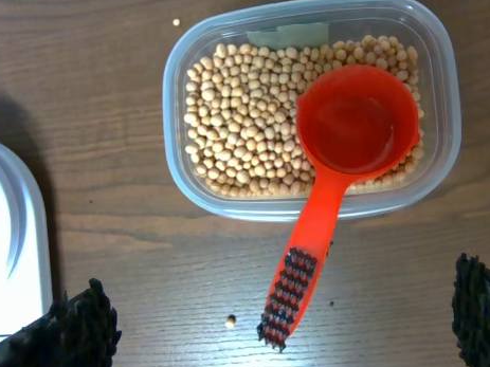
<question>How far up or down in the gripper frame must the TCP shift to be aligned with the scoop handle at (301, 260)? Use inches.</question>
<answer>down by 1.5 inches</answer>
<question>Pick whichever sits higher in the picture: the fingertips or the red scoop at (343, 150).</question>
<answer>the red scoop at (343, 150)</answer>
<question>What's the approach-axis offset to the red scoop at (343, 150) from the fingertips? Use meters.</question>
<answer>0.110 meters</answer>
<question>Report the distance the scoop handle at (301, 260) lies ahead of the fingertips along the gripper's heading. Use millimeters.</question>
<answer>70 millimeters</answer>
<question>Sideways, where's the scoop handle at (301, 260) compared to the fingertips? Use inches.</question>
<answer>right by 0.6 inches</answer>
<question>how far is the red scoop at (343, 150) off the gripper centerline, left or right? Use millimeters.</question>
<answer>right by 40 millimeters</answer>
